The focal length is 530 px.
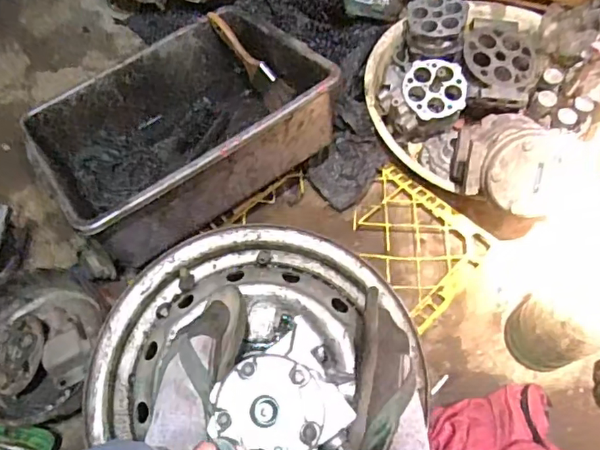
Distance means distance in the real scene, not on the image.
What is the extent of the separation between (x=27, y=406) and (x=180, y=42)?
56.4cm

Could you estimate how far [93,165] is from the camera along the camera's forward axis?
0.806 metres

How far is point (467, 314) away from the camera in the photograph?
2.434ft

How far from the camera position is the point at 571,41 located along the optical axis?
33.27 inches

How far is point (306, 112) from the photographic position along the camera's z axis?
0.697 m

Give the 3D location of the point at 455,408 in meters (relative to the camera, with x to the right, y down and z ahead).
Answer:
(0.191, 0.226, 0.674)

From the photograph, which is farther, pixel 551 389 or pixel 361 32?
pixel 361 32

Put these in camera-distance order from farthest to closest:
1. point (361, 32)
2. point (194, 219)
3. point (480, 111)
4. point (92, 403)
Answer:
point (361, 32), point (480, 111), point (194, 219), point (92, 403)

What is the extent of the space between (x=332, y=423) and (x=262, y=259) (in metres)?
0.256

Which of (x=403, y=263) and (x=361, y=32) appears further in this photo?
(x=361, y=32)

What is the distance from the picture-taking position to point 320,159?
0.825 metres

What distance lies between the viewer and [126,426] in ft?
1.926

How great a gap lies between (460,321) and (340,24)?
0.536m

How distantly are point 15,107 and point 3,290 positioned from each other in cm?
36.6

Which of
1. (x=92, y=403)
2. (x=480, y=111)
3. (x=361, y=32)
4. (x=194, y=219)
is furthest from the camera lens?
(x=361, y=32)

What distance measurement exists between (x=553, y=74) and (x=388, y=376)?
52.9cm

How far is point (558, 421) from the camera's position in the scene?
2.304 feet

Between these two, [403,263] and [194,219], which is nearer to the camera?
[194,219]

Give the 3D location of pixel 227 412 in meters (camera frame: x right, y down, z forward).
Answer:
(-0.060, 0.154, 0.443)

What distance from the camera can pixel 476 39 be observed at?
2.609 feet

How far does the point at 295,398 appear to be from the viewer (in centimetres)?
44.4

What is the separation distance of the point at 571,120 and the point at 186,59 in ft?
1.939

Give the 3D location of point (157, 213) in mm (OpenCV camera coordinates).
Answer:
(-174, -14, 645)
